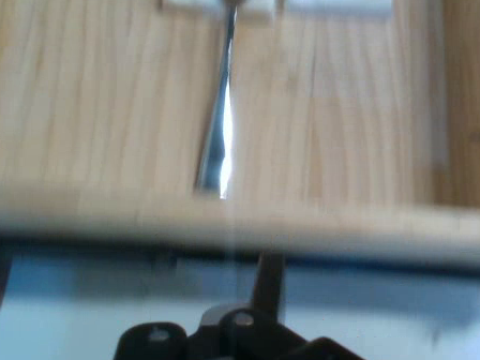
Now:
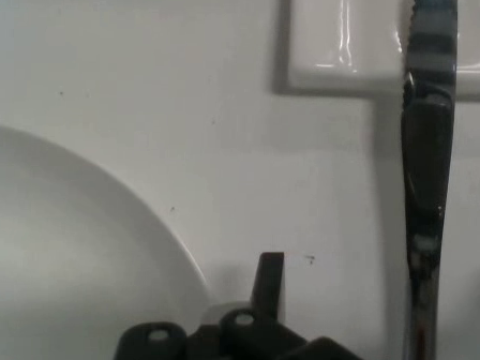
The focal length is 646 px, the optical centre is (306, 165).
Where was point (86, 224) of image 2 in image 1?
out of view
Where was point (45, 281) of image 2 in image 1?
out of view
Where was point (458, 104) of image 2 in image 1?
out of view
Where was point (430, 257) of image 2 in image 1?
out of view
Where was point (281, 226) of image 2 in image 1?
out of view
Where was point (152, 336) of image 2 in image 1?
on the gripper
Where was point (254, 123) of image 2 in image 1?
out of view
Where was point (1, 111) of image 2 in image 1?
out of view
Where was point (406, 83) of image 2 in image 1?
out of view
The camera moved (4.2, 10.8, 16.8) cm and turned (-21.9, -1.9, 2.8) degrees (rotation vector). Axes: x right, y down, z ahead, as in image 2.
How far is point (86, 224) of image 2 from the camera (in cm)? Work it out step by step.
Same point in image 1: out of view, so can't triangulate
Depth by eye ≈ 21.5 cm
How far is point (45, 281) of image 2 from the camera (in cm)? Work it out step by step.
Same point in image 1: out of view, so can't triangulate
Depth by eye ≈ 21.7 cm
